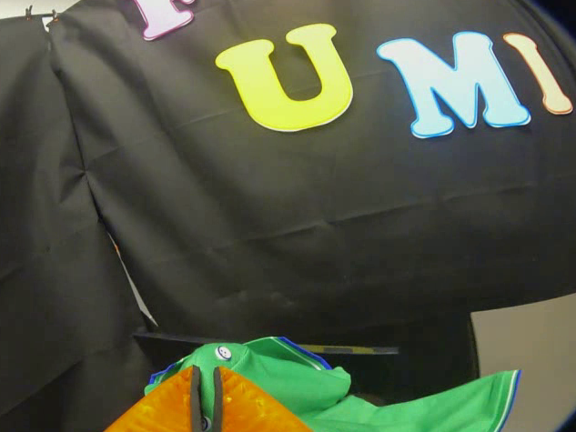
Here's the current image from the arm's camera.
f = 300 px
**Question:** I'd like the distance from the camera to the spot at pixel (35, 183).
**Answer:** 58.3cm

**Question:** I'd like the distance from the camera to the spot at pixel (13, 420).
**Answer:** 30.4cm

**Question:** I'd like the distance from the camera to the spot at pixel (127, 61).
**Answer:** 66.4cm

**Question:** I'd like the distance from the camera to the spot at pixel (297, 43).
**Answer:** 65.7cm

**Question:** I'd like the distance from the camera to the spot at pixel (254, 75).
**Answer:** 69.4cm

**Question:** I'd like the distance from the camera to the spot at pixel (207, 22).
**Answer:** 64.4cm

